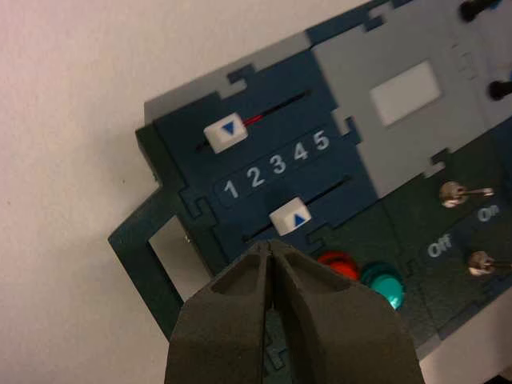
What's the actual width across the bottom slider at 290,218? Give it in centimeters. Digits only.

2.0

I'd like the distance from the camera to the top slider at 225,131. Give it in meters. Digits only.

0.168

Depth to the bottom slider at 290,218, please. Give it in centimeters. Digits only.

18.0

